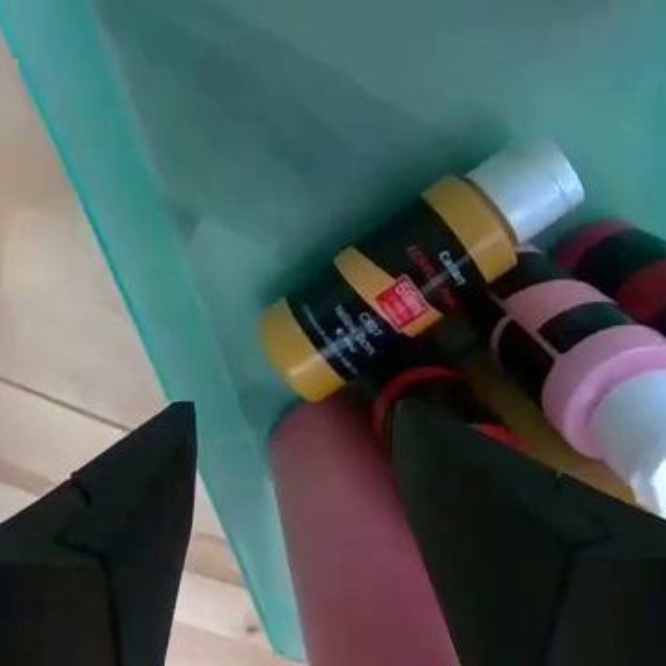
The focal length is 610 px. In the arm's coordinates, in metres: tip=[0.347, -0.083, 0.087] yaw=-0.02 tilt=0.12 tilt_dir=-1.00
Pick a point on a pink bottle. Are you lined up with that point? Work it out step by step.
Pink bottle: at (372, 620)
Where the gripper would land: (266, 255)
Error right in the image ~ 0.018 m
Error up in the image ~ -0.059 m
Image right, in the arm's axes = (cos(yaw), sin(yaw)) = (cos(-0.02), sin(-0.02)) = (1.000, -0.020)
Image up, in the arm's axes = (-sin(yaw), cos(yaw)) = (0.020, 1.000)
Move = error right * image right + error up * image up = 0.018 * (1.000, -0.020) + (-0.059) * (0.020, 1.000) = (0.017, -0.059) m
Target = tip + move = (0.347, -0.083) + (0.017, -0.059) = (0.364, -0.142) m
Length of the move = sqrt(0.017**2 + (-0.059)**2) = 0.061 m
Lined up (within 0.02 m)? 0.061 >= 0.02, so no
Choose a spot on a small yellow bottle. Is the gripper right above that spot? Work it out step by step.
Small yellow bottle: at (396, 280)
Where the gripper would land: (266, 255)
Error right in the image ~ 0.034 m
Error up in the image ~ 0.003 m
Image right, in the arm's axes = (cos(yaw), sin(yaw)) = (cos(-0.02), sin(-0.02)) = (1.000, -0.020)
Image up, in the arm's axes = (-sin(yaw), cos(yaw)) = (0.020, 1.000)
Move = error right * image right + error up * image up = 0.034 * (1.000, -0.020) + 0.003 * (0.020, 1.000) = (0.034, 0.002) m
Target = tip + move = (0.347, -0.083) + (0.034, 0.002) = (0.381, -0.081) m
Length of the move = sqrt(0.034**2 + 0.002**2) = 0.034 m
Lined up (within 0.02 m)? 0.034 >= 0.02, so no
